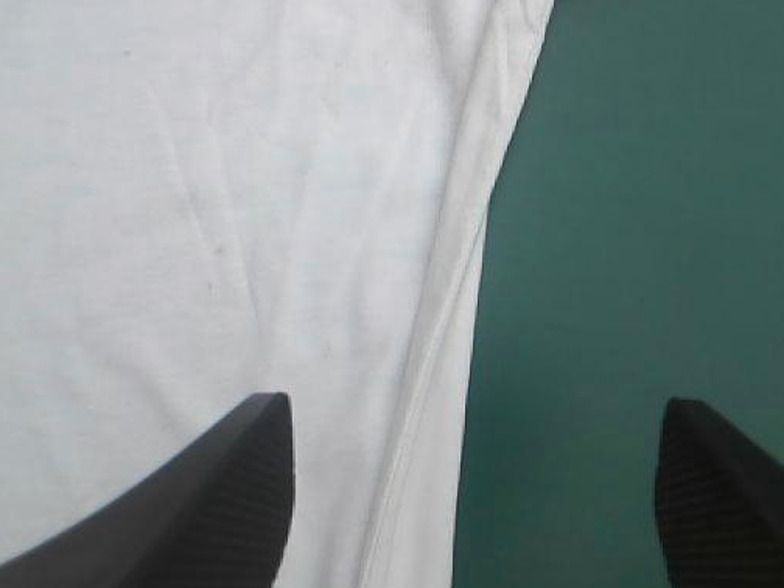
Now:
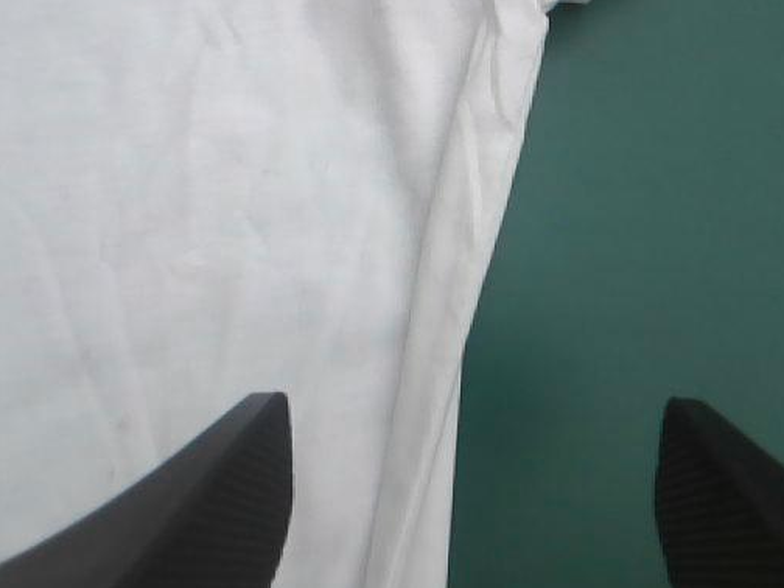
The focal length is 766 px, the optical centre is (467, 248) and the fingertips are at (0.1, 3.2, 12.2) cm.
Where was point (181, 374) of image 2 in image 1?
[267, 215]
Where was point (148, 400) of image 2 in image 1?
[241, 234]
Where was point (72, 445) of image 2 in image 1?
[181, 264]
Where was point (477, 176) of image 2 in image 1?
[505, 66]
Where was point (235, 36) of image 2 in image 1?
out of view
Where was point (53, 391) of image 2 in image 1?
[167, 223]
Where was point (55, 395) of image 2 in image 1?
[168, 227]
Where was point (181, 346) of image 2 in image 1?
[268, 194]
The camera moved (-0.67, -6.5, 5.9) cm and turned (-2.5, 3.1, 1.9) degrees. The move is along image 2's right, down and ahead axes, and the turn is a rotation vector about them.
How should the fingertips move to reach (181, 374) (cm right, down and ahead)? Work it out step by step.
Match in image 1: (267, 215)
Lens distortion: small
Corrected for the turn = (267, 215) rotated by (2.5, -3.1, -1.9) degrees = (220, 188)
Shift in y = 188 - 374 = -186 px
Pixels from centre = 188 - 248 = -60 px
Depth = (focal length × move down - pixels from centre × move ahead) / shift = (766 × (-6.5) - (-60) × 5.9) / (-186) = (-4979 - (-354)) / (-186) = -4625 / (-186) = 24.9 cm
Right of the camera = (x - centre x) × depth / focal length = (181 - 467) × 24.9 / 766 = -9.3 cm
Down from the camera = (y - centre y) × depth / focal length = (374 - 248) × 24.9 / 766 = 4.1 cm
From the fingertips = (right, down, depth) - fingertips = (-9.3, 4.1, 24.9) - (0.1, 3.2, 12.2) = (-9.4, 0.9, 12.7) cm
Between the fingers? no
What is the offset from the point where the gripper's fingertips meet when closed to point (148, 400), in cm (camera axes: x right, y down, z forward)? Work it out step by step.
Match in image 1: (241, 234)
Lens distortion: small
Corrected for the turn = (241, 234) rotated by (2.5, -3.1, -1.9) degrees = (194, 208)
Shift in y = 208 - 400 = -192 px
Pixels from centre = 208 - 248 = -40 px
Depth = (focal length × move down - pixels from centre × move ahead) / shift = (766 × (-6.5) - (-40) × 5.9) / (-192) = (-4979 - (-236)) / (-192) = -4743 / (-192) = 24.7 cm
Right of the camera = (x - centre x) × depth / focal length = (148 - 467) × 24.7 / 766 = -10.3 cm
Down from the camera = (y - centre y) × depth / focal length = (400 - 248) × 24.7 / 766 = 4.9 cm
From the fingertips = (right, down, depth) - fingertips = (-10.3, 4.9, 24.7) - (0.1, 3.2, 12.2) = (-10.4, 1.7, 12.5) cm
Between the fingers? no
